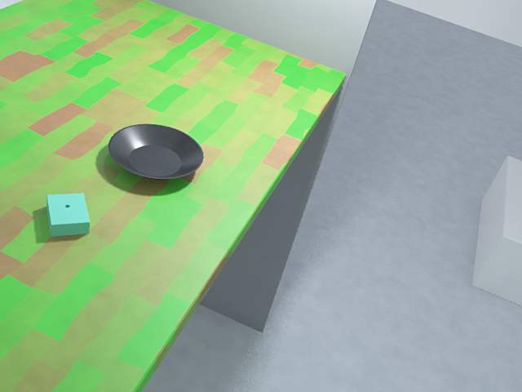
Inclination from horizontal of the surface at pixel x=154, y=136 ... 35°
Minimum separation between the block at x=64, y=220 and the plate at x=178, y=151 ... 80 millimeters
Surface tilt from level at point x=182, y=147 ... 34°
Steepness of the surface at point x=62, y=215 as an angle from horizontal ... 0°
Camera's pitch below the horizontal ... 37°
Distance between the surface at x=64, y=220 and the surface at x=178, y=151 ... 255 millimeters
